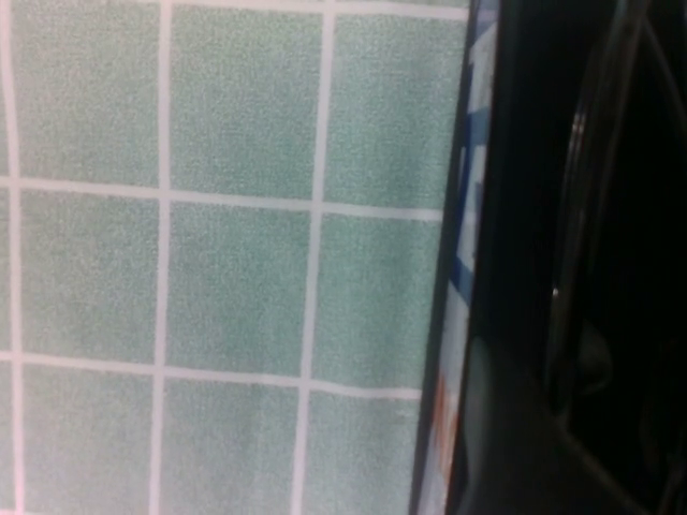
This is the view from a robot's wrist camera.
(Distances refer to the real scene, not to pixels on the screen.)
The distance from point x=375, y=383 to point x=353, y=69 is 8.0 cm.
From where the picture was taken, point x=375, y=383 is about 17.3 cm away.
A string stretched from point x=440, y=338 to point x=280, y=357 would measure 4.2 cm.
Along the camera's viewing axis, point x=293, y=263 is 16.8 cm out.
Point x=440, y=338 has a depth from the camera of 16.9 cm.
